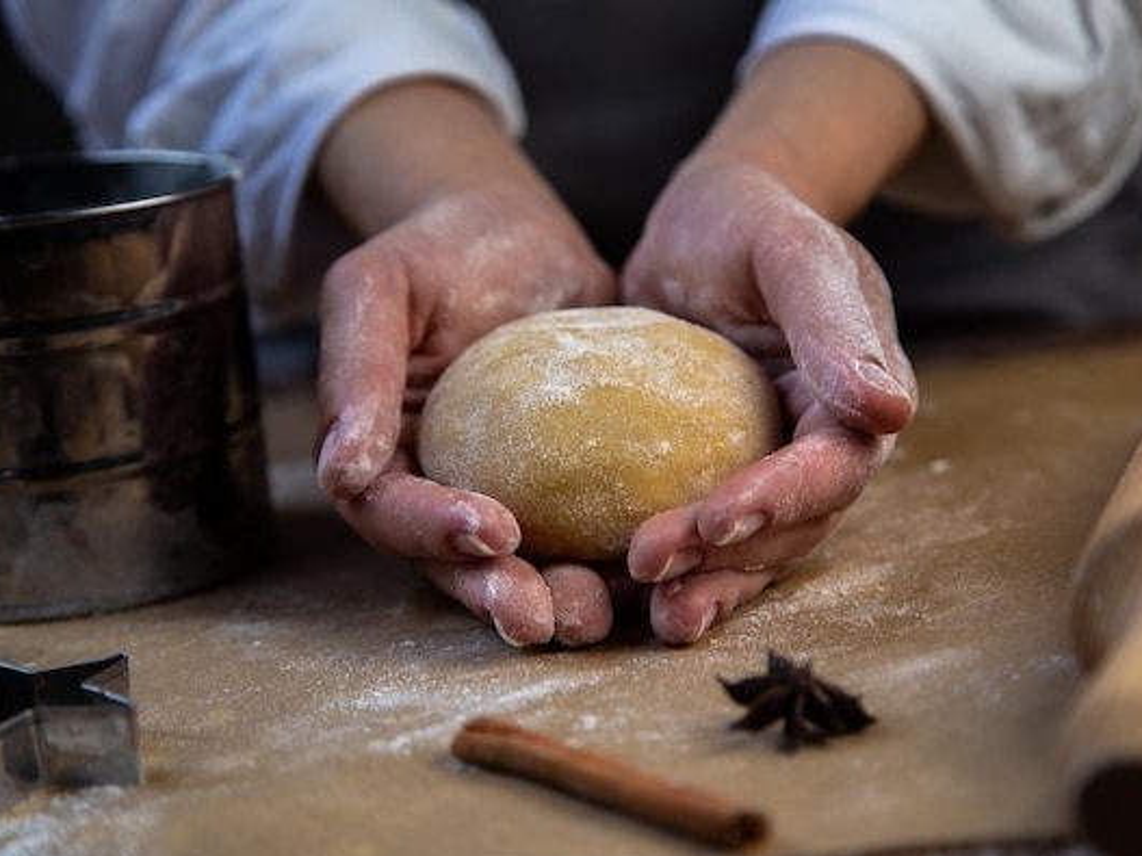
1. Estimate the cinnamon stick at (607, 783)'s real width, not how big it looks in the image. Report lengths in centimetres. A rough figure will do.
About 1cm.
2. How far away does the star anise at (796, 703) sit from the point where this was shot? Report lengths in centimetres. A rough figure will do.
About 65cm.
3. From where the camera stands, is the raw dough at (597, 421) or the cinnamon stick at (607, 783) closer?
The cinnamon stick.
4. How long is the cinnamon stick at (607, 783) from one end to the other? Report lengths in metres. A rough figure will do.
About 0.08m.
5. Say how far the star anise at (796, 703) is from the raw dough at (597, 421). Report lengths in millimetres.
About 120mm.
